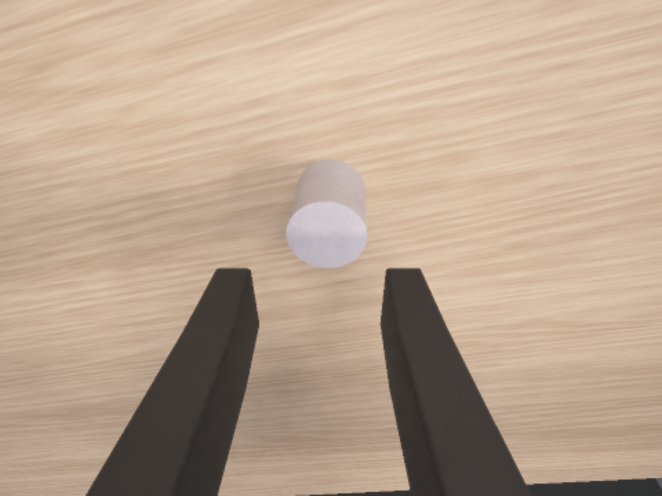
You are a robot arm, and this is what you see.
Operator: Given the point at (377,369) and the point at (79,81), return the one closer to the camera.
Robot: the point at (79,81)
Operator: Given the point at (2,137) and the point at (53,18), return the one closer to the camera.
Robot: the point at (53,18)
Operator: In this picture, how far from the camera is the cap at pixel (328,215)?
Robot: approx. 4.0 inches
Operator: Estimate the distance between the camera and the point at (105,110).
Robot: approx. 4.5 inches
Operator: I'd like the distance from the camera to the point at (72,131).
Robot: approx. 4.7 inches
